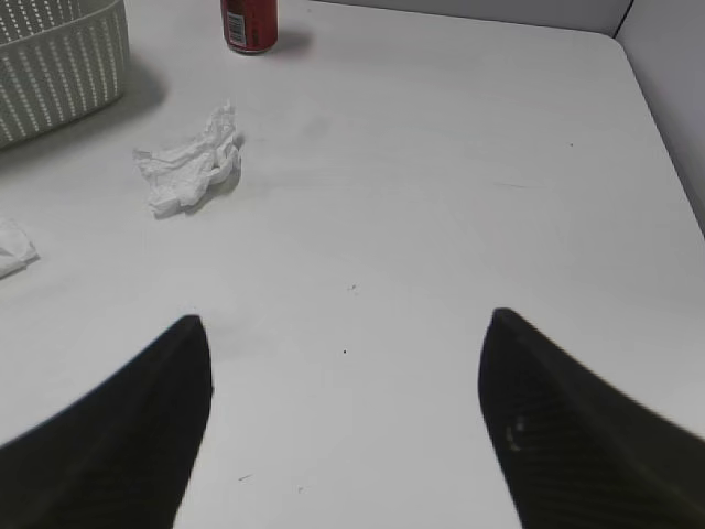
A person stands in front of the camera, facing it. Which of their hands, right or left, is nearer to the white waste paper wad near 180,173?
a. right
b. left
a. right
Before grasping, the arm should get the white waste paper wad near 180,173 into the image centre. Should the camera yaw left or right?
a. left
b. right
a. left
